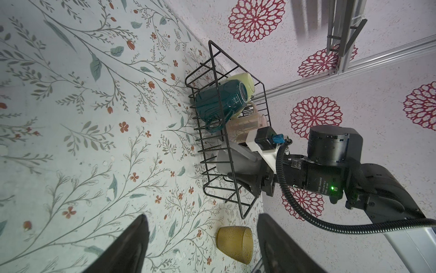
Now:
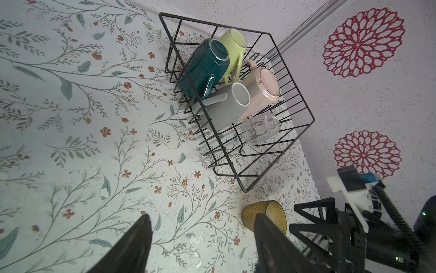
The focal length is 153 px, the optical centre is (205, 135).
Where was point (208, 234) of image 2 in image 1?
[190, 252]
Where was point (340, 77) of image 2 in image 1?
[298, 136]
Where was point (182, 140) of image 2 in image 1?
[185, 153]
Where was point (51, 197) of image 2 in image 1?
[54, 189]
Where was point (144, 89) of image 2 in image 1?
[164, 94]
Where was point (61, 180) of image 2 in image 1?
[69, 170]
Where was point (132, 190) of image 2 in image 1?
[136, 195]
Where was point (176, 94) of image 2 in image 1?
[189, 108]
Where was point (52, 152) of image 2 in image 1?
[66, 135]
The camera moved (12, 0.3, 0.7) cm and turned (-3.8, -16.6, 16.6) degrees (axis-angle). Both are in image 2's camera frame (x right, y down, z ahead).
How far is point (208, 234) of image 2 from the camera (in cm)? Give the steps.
In image 1: (190, 252)
Lens distortion: small, but non-square pixels can throw off triangulation
Depth by eye ≈ 31.9 cm
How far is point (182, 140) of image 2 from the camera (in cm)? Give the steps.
In image 1: (185, 153)
Lens distortion: small
Corrected for the turn = (185, 153) rotated by (3.8, 16.6, -16.6) degrees = (234, 141)
Disparity in x = 234 − 182 = 52 px
Pixels from centre = 234 − 205 = 29 px
Depth = (focal length × move right − pixels from centre × move ahead) / disparity = (153 × 12 − 29 × 0.7) / 52 = (1836 − 20.3) / 52 = 1815.7 / 52 = 34.9 cm
